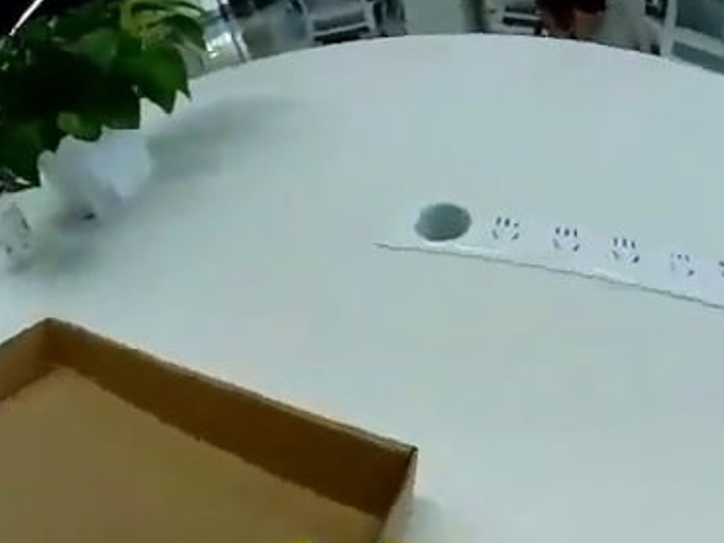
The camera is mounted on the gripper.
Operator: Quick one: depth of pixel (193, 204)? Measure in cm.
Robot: about 41.5 cm
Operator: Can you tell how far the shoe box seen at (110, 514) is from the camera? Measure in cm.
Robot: about 14.8 cm
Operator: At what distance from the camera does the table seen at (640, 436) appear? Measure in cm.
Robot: about 15.7 cm
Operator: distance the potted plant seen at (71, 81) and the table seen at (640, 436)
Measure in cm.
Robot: about 57.2 cm
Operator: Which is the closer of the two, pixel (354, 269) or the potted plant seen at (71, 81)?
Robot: pixel (354, 269)
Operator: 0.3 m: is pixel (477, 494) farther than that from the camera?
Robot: no
